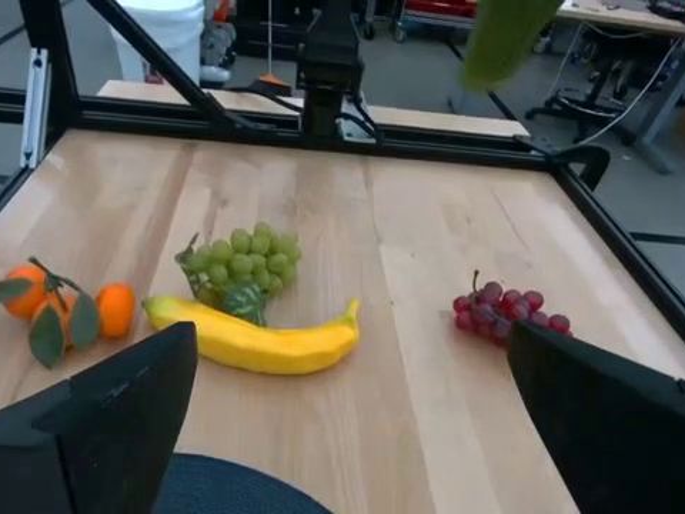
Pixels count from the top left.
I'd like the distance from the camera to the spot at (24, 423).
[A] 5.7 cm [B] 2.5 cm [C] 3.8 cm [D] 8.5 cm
[A]
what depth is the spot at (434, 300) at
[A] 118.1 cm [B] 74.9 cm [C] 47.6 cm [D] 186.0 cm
[C]
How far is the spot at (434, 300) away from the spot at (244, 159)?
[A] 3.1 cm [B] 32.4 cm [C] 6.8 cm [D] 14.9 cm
[B]
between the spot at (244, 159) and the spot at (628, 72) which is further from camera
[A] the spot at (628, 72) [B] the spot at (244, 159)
[A]
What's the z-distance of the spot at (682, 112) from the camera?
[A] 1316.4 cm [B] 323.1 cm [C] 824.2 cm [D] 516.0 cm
[B]
